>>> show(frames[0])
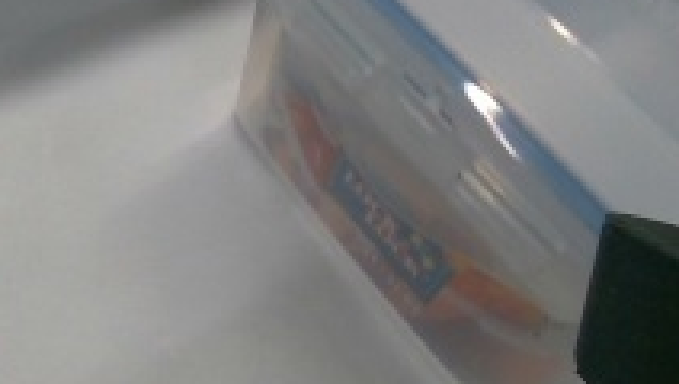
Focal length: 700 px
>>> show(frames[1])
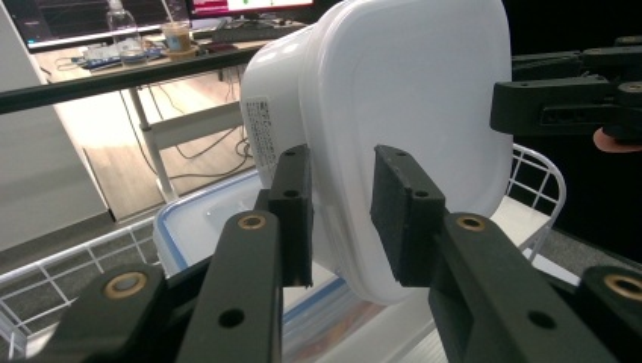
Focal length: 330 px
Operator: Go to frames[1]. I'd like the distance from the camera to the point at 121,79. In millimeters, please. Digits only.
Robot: 843
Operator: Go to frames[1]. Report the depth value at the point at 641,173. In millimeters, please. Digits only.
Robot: 1043
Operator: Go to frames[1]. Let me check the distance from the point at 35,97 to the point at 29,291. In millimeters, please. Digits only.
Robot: 903
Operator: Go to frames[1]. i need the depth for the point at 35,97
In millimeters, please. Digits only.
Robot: 747
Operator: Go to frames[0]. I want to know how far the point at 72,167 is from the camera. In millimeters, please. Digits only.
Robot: 167
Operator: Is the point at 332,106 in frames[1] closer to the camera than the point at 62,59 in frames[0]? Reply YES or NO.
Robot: YES
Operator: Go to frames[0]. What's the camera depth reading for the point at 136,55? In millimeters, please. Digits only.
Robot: 194
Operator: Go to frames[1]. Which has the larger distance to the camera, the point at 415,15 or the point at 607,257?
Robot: point at 607,257
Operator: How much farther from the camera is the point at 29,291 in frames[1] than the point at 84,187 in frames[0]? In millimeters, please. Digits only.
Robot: 1072
